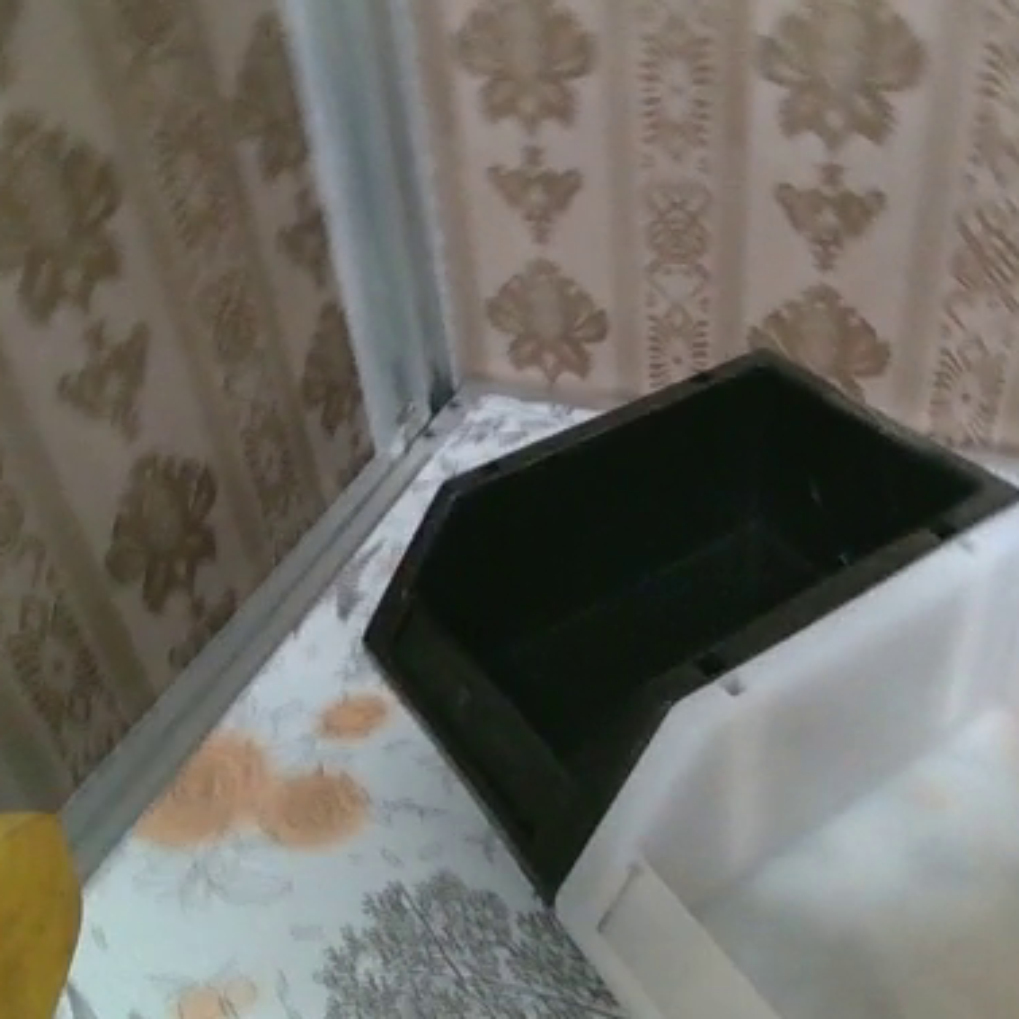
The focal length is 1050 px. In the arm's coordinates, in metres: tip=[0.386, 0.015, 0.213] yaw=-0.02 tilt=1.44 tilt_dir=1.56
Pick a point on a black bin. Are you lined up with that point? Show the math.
Black bin: at (591, 575)
Spot straight below the gripper: below the image
Error right in the image: about -0.004 m
Error up in the image: about 0.254 m
Image right, in the arm's axes = (cos(yaw), sin(yaw)) = (cos(-0.02), sin(-0.02)) = (1.000, -0.020)
Image up, in the arm's axes = (-sin(yaw), cos(yaw)) = (0.020, 1.000)
Move = error right * image right + error up * image up = -0.004 * (1.000, -0.020) + 0.254 * (0.020, 1.000) = (0.001, 0.254) m
Target = tip + move = (0.386, 0.015) + (0.001, 0.254) = (0.387, 0.269) m
Length of the move = sqrt(0.001^2 + 0.254^2) = 0.254 m
Lined up (within 0.02 m)? 0.254 >= 0.02, so no
